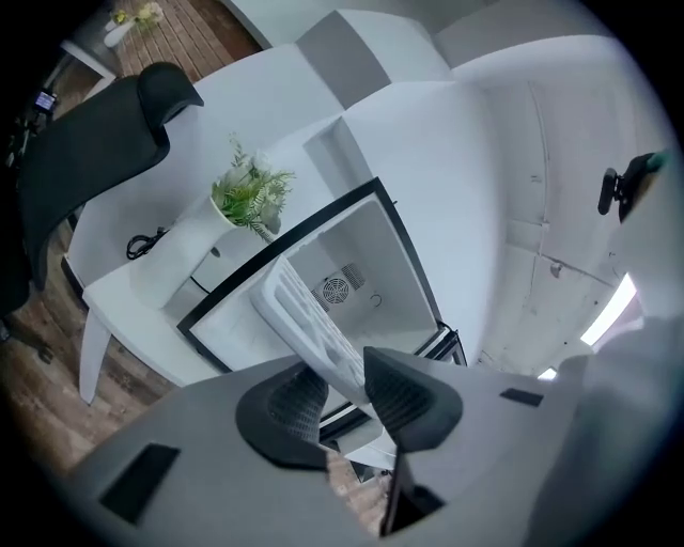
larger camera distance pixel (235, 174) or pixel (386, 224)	pixel (386, 224)
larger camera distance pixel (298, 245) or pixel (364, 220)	pixel (364, 220)
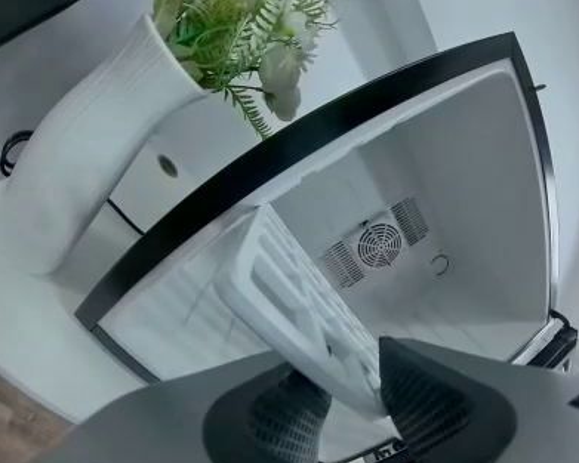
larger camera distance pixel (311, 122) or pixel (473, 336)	pixel (473, 336)
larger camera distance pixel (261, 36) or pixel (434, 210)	pixel (434, 210)
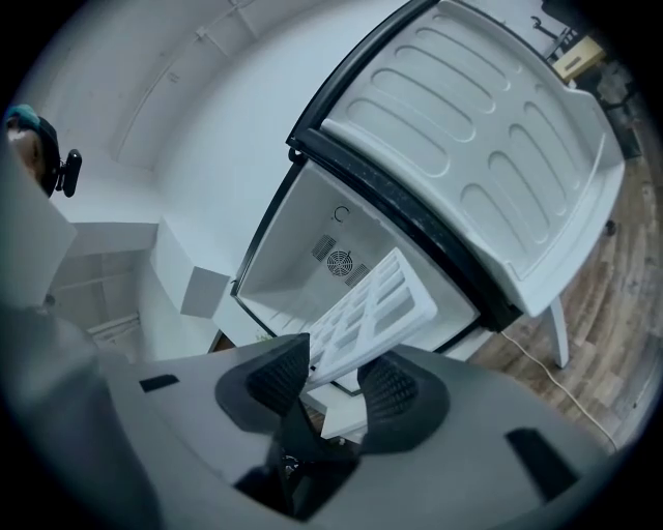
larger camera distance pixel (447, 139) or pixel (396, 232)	pixel (396, 232)
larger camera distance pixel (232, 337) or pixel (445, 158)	pixel (232, 337)
